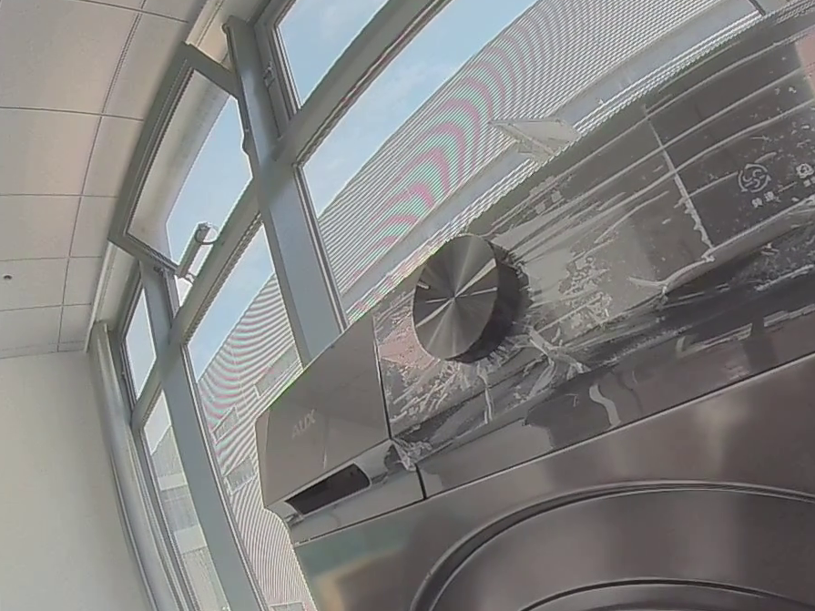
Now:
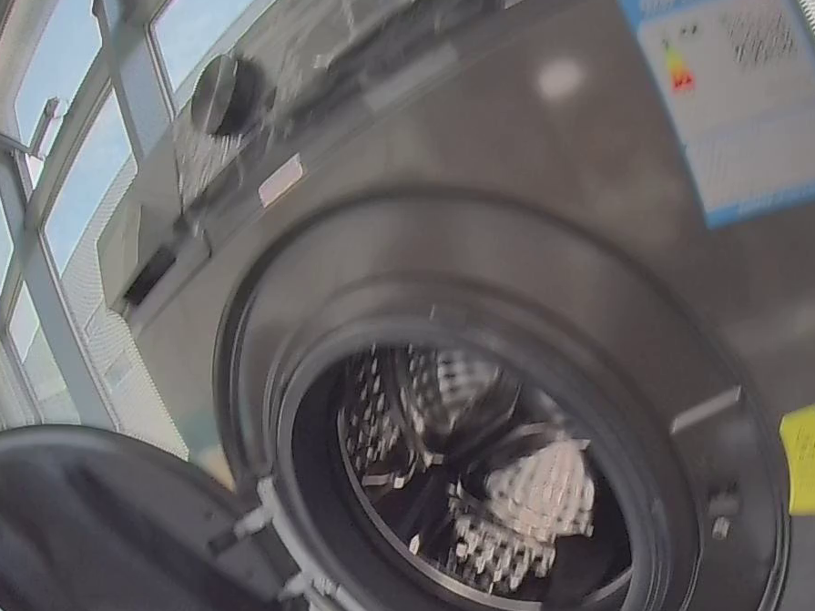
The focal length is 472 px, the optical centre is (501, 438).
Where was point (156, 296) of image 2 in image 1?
[334, 513]
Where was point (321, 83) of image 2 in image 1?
[647, 315]
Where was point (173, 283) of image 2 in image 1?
[362, 510]
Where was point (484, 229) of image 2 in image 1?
out of view
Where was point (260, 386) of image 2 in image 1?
out of view
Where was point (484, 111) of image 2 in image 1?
out of view
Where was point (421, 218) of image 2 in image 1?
[778, 528]
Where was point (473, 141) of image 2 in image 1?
out of view
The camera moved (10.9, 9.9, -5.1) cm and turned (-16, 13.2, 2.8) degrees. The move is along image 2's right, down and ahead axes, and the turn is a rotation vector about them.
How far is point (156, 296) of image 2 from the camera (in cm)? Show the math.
In image 1: (334, 513)
Lens distortion: too large to triangulate
Estimated depth: about 35.5 cm
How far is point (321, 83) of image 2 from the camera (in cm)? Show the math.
In image 1: (647, 315)
Lens distortion: too large to triangulate
Estimated depth: about 20.8 cm
